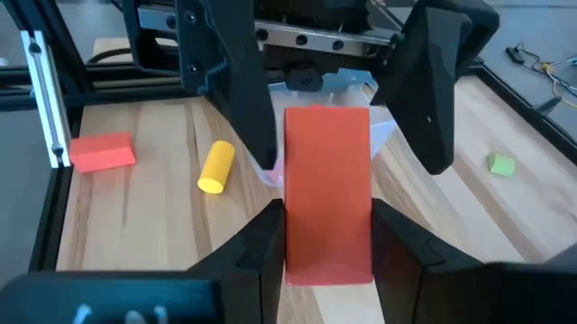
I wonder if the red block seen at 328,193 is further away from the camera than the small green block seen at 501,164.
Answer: nope
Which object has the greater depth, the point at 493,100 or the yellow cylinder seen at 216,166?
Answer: I think the point at 493,100.
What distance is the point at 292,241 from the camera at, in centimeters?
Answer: Its depth is about 9.7 cm.
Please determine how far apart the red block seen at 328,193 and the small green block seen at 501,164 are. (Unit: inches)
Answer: Around 17.9 in.
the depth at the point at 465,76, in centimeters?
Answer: Close to 60.6 cm.
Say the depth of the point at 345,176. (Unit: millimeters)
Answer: 100 mm.
